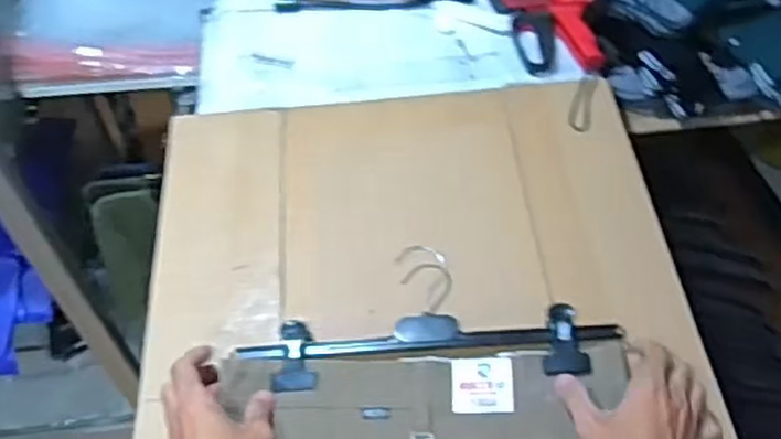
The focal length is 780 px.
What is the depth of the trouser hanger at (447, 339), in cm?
71.4
